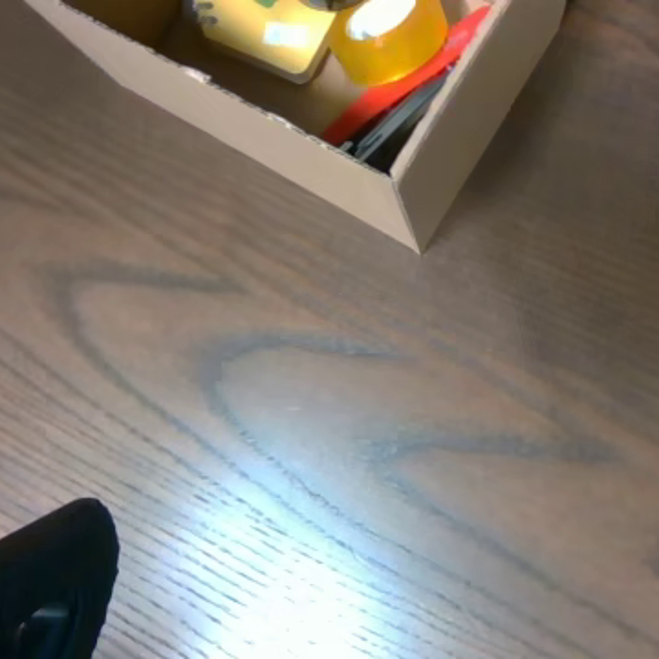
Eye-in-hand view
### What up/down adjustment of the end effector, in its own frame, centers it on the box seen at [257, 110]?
up: 0.054 m

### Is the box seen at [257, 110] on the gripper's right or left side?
left

